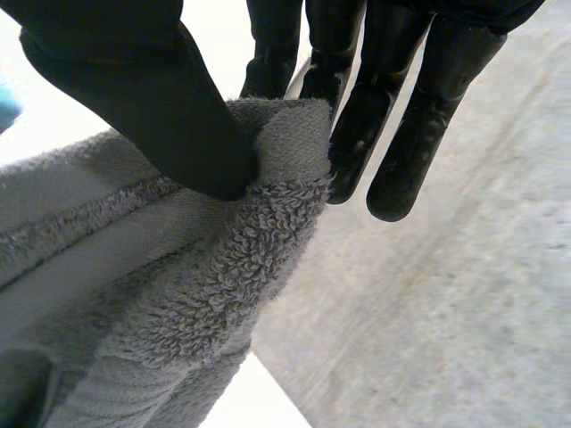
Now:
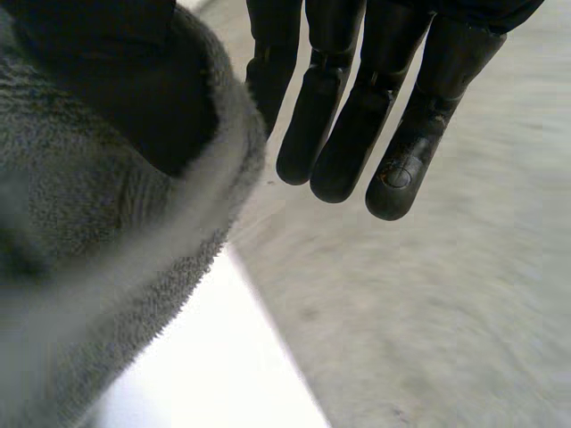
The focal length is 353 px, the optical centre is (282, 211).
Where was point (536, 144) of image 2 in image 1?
[554, 263]
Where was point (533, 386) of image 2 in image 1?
out of view
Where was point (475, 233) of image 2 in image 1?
[529, 363]
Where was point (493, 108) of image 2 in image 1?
[501, 235]
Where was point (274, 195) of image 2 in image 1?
[327, 354]
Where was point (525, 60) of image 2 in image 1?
[513, 185]
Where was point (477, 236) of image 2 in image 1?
[533, 367]
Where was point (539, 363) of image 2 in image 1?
out of view
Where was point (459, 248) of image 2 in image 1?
[520, 382]
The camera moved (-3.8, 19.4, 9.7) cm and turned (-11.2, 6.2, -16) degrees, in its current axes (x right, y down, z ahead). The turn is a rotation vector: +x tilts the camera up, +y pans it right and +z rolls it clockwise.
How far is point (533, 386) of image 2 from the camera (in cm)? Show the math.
In image 1: out of view, so can't triangulate
Estimated depth: about 50.0 cm
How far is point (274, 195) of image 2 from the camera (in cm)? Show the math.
In image 1: (327, 354)
Lens distortion: small
Without the rotation = (327, 354) rotated by (11.2, -6.2, 16) degrees = (258, 280)
Disparity in y = 280 - 195 = 85 px
Pixels from centre = 280 - 211 = 69 px
Depth = (focal length * move down - pixels from centre * move ahead) / disparity = (353 * 19.4 - 69 * 9.7) / 85 = (6848.2 - 669.3) / 85 = 6178.9 / 85 = 72.7 cm
